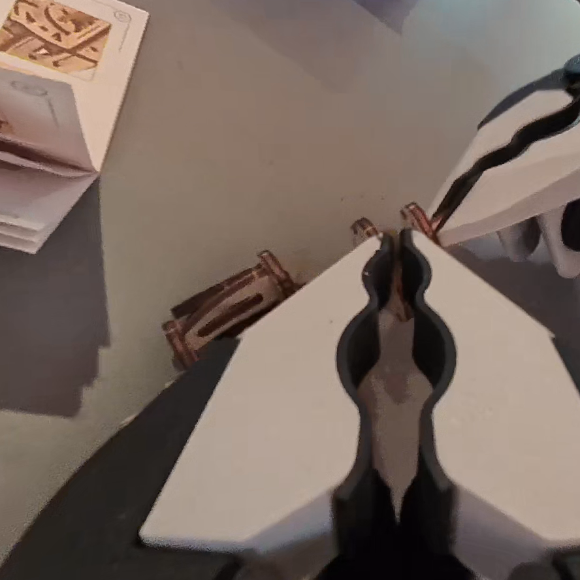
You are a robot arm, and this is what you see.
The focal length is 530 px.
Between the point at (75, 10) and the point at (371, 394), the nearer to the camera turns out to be the point at (371, 394).
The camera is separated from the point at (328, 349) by 3.7 in.
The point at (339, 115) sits 10.5 in from the camera.
